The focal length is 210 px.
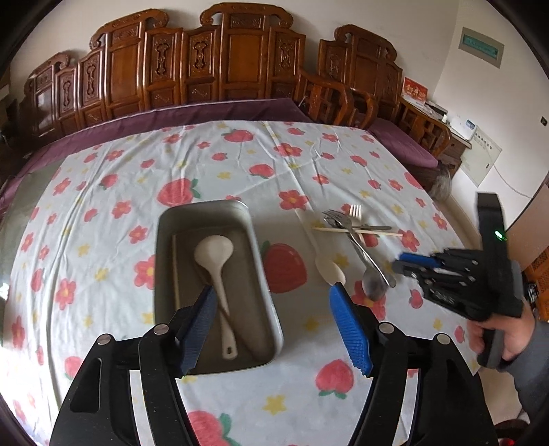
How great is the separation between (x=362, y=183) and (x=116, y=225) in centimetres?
51.1

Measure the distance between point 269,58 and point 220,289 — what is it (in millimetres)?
1232

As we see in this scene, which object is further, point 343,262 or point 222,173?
point 222,173

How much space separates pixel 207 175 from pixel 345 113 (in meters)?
0.607

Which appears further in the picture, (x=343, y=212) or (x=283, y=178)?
(x=283, y=178)

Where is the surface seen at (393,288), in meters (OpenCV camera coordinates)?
(0.188, 0.086, 0.288)

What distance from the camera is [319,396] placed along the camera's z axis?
0.613ft

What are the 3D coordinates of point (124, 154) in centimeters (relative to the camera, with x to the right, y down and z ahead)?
(-38.7, -20.5, 41.7)

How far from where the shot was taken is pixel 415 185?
49.8 cm

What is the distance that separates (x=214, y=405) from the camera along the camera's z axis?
167mm

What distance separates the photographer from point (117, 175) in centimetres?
36.5

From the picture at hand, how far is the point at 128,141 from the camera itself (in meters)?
0.458

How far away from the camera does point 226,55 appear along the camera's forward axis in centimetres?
82.3

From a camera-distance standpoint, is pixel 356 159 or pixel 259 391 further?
pixel 356 159

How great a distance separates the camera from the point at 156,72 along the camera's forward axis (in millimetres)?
768

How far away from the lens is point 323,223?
351mm

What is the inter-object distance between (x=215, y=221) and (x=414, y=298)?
13.36 inches

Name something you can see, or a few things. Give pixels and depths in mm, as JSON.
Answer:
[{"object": "cream fork", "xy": [356, 211], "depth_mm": 361}, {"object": "cream spoon", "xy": [323, 257], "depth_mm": 307}, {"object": "metal spoon", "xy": [372, 283], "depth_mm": 284}, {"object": "chopstick", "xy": [358, 231], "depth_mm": 343}, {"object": "cream ladle", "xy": [214, 254], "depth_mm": 259}, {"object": "metal fork", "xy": [338, 218], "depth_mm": 354}]
